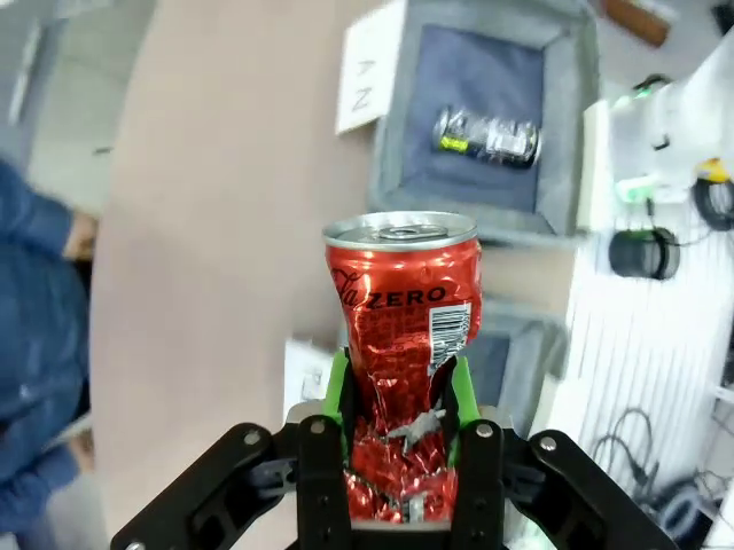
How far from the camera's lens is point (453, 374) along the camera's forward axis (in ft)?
0.42

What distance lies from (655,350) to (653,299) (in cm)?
8.1

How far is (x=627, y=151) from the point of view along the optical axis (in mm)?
409

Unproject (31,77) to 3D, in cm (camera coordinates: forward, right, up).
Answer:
(117.5, -134.4, 85.2)

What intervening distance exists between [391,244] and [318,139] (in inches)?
15.11

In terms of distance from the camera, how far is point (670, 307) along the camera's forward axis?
538 mm

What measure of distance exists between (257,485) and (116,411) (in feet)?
1.38

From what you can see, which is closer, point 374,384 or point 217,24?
point 374,384

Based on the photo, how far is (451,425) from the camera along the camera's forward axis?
118 mm

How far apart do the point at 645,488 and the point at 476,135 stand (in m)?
0.64

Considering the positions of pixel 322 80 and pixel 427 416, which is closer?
pixel 427 416

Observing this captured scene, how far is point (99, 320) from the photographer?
1.371ft

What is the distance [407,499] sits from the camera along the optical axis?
4.99 inches

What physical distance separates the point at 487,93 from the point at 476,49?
0.06m

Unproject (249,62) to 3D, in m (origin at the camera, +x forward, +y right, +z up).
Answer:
(0.451, -0.133, 0.273)

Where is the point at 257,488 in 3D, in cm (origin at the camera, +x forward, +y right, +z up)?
(10.0, -2.7, -5.5)

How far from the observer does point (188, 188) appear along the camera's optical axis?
0.44 meters

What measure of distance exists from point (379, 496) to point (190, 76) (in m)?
0.50

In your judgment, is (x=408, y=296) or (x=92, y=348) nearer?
(x=408, y=296)

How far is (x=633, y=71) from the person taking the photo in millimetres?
515

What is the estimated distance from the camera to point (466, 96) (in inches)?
17.95
